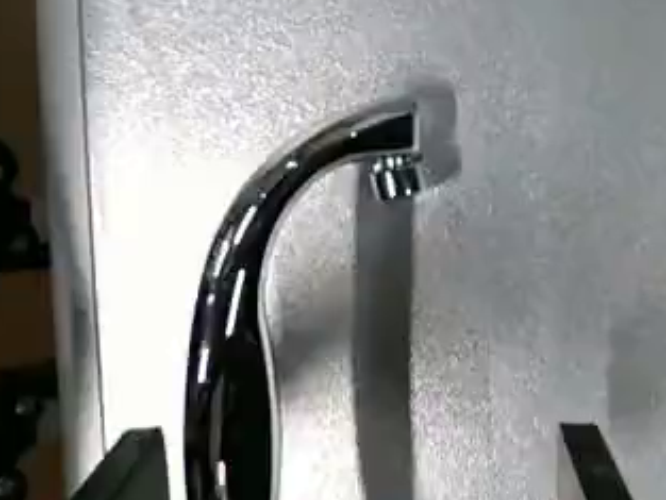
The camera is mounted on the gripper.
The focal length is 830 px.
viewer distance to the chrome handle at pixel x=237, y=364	15 cm
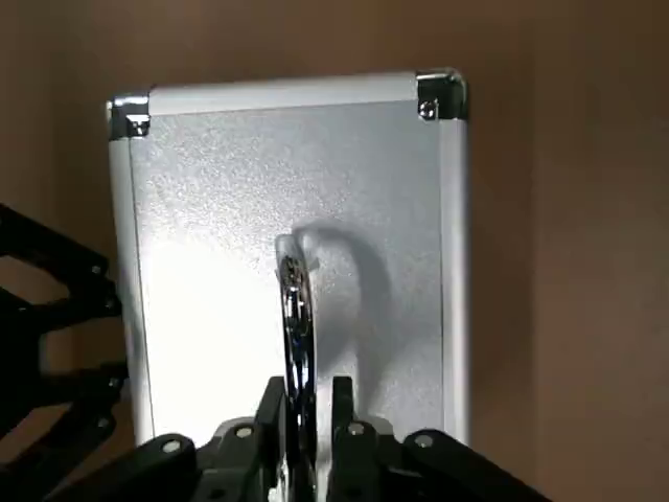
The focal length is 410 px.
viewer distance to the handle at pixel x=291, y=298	14 cm
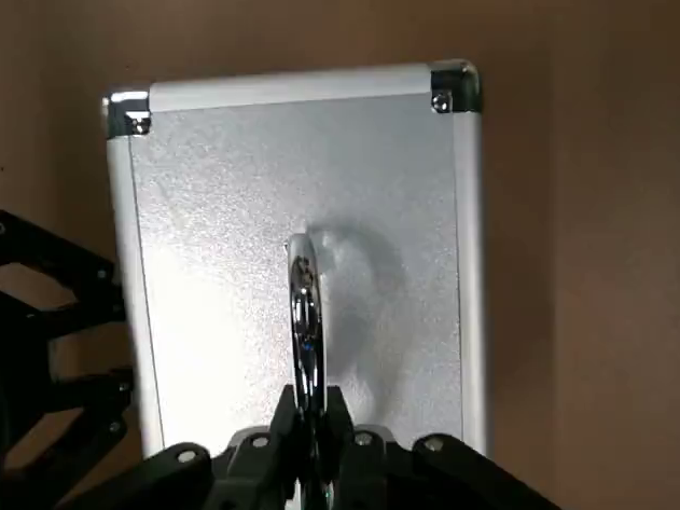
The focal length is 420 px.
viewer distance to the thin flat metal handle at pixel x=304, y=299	14 cm
